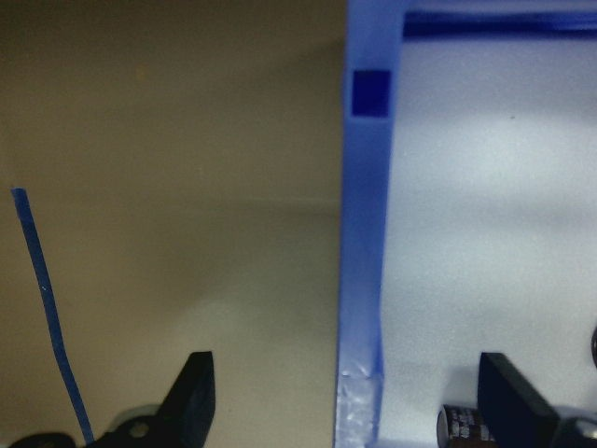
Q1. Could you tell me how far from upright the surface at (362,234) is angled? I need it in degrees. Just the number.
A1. 87

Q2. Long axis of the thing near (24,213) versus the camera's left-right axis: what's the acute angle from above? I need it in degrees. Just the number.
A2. 88

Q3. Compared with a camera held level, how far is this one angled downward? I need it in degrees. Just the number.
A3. 67

